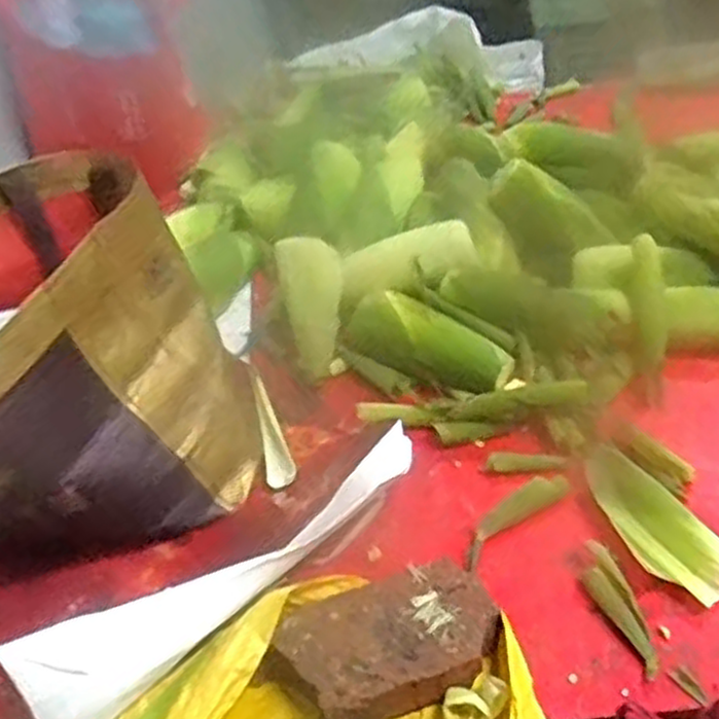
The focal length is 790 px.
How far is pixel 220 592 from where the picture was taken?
66.7 centimetres

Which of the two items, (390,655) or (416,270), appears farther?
(416,270)

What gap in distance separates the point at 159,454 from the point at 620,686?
1.531ft

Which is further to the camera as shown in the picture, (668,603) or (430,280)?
(430,280)

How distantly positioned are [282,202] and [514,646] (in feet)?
2.50

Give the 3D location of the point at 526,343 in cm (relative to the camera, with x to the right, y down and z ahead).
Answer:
(19.9, -1.7, 93.0)

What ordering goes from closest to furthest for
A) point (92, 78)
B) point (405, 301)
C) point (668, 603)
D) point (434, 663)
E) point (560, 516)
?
point (434, 663), point (668, 603), point (560, 516), point (405, 301), point (92, 78)

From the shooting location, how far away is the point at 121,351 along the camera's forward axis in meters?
0.75

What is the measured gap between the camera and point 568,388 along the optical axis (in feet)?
2.64

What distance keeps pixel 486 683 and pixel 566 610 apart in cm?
11.7

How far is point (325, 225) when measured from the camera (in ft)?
3.79

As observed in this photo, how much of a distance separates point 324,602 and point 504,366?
35.8cm

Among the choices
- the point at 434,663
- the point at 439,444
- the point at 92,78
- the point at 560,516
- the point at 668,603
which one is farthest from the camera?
the point at 92,78

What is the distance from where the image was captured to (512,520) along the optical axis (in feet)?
2.47

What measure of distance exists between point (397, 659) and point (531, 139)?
77.4 centimetres

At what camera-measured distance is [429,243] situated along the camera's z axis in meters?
0.96

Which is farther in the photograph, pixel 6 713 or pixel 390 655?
pixel 6 713

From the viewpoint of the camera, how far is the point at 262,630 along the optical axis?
646 millimetres

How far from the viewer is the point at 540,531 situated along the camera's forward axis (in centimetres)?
74.2

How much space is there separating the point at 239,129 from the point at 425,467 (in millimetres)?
810

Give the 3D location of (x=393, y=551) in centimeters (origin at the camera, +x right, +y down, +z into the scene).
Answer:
(3.4, 19.1, 76.2)

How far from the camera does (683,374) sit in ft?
2.83

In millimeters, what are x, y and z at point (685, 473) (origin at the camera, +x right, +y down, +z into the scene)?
(333, 114, 761)
